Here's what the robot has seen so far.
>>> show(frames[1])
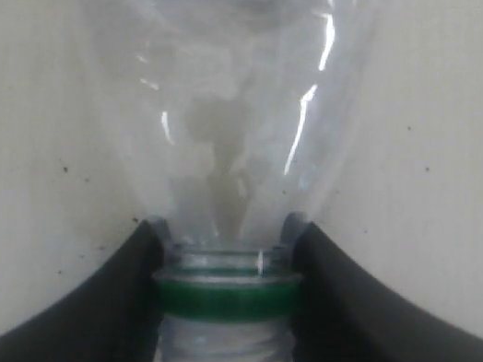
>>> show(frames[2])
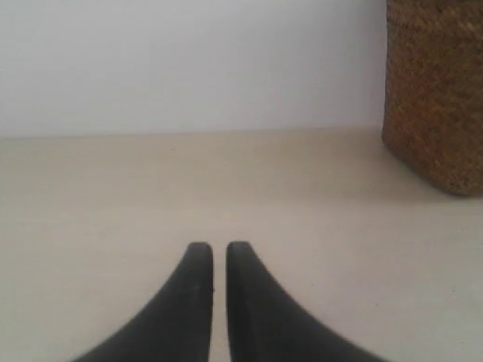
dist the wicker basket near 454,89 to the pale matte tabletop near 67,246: 414 millimeters
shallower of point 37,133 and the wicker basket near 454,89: the wicker basket near 454,89
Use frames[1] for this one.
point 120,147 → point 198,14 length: 45 millimeters
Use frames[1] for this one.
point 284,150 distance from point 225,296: 53 millimeters
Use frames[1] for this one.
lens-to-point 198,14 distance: 131 millimeters
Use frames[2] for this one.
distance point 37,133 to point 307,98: 417 millimeters
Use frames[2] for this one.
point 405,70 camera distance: 502 millimeters
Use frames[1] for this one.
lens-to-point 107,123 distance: 130 millimeters
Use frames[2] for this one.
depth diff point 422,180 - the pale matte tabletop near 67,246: 98 millimeters
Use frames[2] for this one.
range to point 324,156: 615 millimeters
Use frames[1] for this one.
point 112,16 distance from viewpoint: 131 millimeters
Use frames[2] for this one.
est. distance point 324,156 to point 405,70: 157 millimeters
